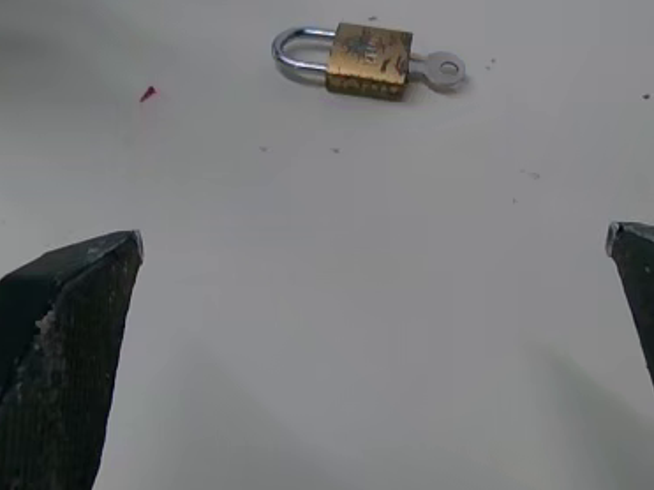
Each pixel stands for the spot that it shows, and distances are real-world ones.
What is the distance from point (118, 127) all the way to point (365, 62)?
0.071 m

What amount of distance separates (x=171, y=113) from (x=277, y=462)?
0.361 feet

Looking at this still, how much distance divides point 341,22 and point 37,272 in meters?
0.155

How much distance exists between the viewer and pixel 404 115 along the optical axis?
0.628 ft

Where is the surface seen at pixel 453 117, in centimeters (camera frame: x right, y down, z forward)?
(3.5, -3.5, 19.1)

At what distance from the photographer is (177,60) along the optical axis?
0.654ft

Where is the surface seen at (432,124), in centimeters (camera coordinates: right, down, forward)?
(2.9, -3.3, 19.0)

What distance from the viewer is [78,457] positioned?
0.255 feet

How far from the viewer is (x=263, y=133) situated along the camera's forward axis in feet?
0.609

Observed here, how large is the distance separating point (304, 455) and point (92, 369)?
1.72 inches

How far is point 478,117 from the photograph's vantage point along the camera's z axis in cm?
19.1

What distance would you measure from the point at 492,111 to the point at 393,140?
30mm

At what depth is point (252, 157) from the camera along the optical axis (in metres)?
0.181

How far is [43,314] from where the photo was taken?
7.0 centimetres

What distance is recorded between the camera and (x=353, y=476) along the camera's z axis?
0.372ft

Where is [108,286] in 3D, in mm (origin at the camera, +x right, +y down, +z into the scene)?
(-28, 5, 89)

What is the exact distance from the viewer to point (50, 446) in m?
0.071
